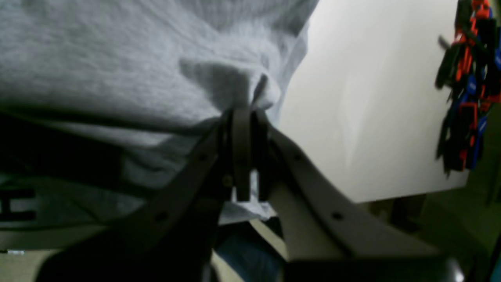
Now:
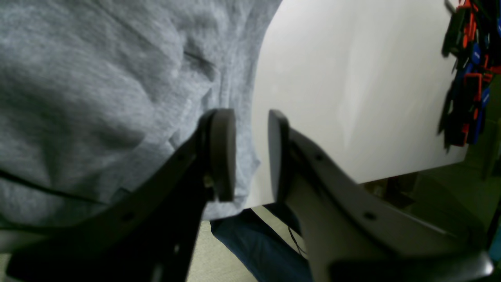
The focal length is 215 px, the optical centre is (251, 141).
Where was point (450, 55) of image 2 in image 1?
[444, 86]
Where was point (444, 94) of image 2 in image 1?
[441, 122]
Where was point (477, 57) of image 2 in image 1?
[473, 88]
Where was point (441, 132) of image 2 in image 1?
[440, 157]
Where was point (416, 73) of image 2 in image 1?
[412, 102]
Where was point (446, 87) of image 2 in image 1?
[441, 116]
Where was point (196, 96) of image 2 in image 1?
hidden
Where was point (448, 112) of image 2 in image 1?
[446, 138]
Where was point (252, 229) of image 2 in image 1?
[255, 247]
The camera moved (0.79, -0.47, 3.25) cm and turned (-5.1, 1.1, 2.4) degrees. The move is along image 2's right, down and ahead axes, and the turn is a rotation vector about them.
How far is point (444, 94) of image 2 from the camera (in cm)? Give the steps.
Same point in image 1: (441, 122)
Lens distortion: small
Without the rotation = (441, 122) rotated by (5.1, -1.1, -2.4) degrees = (435, 95)
Disparity in x = 435 - 444 = -9 px, too small to triangulate
Depth ≈ 44.7 cm
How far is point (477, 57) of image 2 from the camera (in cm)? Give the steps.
Same point in image 1: (473, 88)
Lens distortion: too large to triangulate
Depth ≈ 42.8 cm
